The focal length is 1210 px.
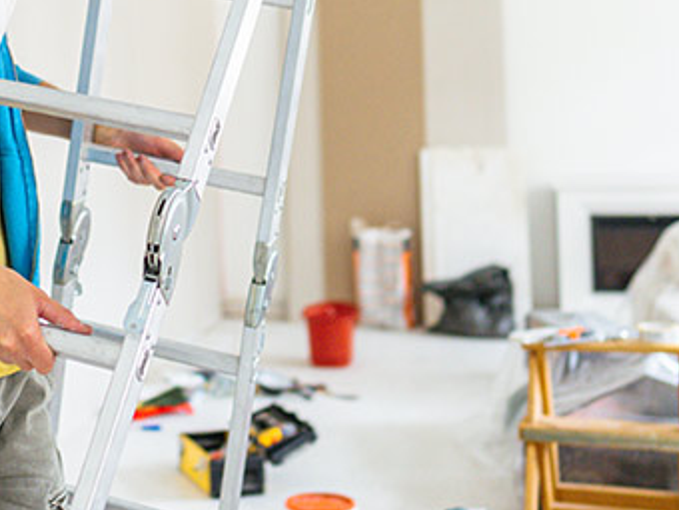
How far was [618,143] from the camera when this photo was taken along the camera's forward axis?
7101mm

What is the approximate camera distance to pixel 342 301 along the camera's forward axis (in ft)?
23.9

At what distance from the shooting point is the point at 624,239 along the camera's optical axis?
22.9 feet

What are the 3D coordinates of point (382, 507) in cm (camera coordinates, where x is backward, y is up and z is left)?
(-391, -80, -13)

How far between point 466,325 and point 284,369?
4.00 ft

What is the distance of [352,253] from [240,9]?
5895 millimetres

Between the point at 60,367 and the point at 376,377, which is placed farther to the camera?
the point at 376,377

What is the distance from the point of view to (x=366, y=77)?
7133 mm

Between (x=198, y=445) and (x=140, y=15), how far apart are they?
2.51 m

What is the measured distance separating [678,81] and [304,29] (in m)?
5.72

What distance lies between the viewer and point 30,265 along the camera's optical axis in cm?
162

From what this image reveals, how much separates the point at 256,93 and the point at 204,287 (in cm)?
128

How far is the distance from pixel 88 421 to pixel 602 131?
365 cm

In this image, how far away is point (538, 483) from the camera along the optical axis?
3359 millimetres

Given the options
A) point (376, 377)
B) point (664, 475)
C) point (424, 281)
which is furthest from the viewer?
point (424, 281)

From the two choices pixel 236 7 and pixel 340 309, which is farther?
pixel 340 309

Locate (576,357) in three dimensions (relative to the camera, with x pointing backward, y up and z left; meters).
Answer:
(-3.74, -0.31, -0.71)

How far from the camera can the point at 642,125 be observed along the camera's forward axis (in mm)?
7076

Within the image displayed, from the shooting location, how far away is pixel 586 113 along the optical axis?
7106 mm

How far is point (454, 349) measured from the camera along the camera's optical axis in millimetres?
6434

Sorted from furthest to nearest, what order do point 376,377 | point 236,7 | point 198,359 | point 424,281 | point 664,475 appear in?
1. point 424,281
2. point 376,377
3. point 664,475
4. point 198,359
5. point 236,7

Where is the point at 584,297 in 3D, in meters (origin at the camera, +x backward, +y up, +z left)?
(-6.98, -0.23, -1.38)

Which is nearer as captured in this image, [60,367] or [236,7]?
[236,7]
